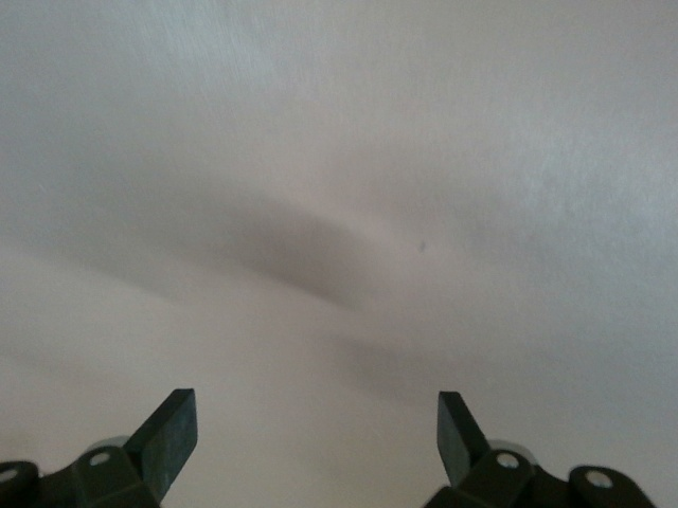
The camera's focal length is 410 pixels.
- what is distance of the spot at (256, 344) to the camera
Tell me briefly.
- Around 23.6 centimetres.
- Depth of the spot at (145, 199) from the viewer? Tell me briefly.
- Roughly 21.2 centimetres.
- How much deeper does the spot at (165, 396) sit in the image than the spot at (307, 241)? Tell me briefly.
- I'd say 4.1 centimetres.
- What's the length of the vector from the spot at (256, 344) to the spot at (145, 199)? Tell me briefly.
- Close to 9.9 centimetres.
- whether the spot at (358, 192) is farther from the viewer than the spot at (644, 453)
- no
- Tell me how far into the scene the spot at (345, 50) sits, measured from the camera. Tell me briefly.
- The depth is 18.1 centimetres.
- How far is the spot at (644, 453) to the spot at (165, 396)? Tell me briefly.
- 29.1 centimetres or so.
